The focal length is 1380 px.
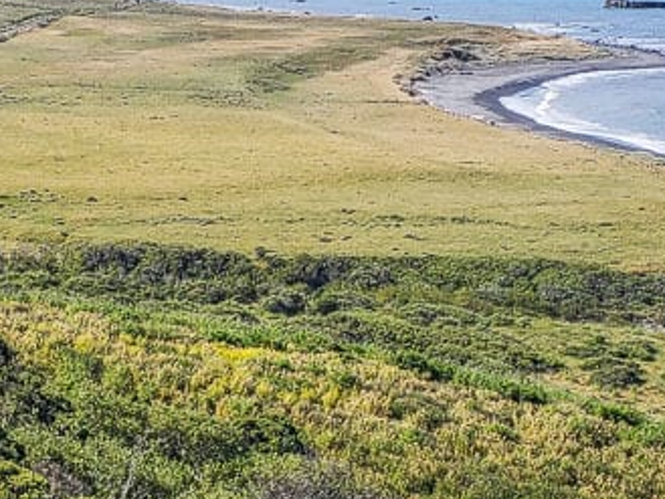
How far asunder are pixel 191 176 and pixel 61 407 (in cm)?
5640

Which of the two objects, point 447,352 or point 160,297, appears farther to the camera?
point 160,297

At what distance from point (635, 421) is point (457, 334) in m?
12.2

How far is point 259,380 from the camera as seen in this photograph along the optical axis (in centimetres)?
2456

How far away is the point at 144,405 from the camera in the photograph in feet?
62.8

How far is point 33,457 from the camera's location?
13.5 meters

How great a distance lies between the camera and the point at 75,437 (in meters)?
16.1

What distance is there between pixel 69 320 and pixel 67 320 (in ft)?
0.15

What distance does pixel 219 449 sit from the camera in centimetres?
1754

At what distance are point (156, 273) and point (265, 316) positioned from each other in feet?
25.5

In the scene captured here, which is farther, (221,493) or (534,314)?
(534,314)

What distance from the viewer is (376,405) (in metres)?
24.1

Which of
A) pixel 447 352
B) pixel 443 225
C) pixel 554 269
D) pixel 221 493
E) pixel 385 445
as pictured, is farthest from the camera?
pixel 443 225

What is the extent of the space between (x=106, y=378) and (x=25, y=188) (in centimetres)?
4793

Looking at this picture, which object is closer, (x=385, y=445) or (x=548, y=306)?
(x=385, y=445)

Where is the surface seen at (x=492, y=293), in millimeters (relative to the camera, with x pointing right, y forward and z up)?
(5264, 46422, -1501)

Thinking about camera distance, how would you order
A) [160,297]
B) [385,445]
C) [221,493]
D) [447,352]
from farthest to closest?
[160,297] > [447,352] > [385,445] > [221,493]

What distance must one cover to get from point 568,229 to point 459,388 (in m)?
32.5

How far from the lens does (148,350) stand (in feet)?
86.2

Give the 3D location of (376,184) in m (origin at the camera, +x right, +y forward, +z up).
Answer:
(2.22, 71.13, 3.25)

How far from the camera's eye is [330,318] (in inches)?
1571

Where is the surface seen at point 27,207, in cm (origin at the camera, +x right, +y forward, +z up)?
(-1412, 6329, 199)

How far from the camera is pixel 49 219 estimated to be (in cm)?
6046
